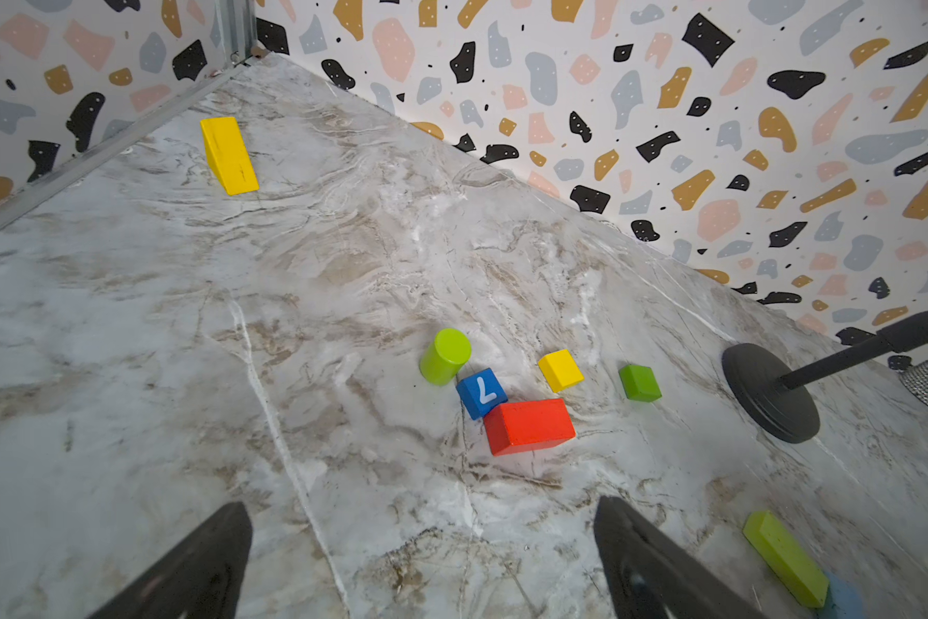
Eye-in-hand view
**After giving the photo a quarter turn to the left, is the gripper above or below the dark blue cube near <481, 393>?**
below

**If the gripper visits the red block near <532, 426> and then comes home, is the homeward part of the trip rightward as seen from the wrist camera?**
no

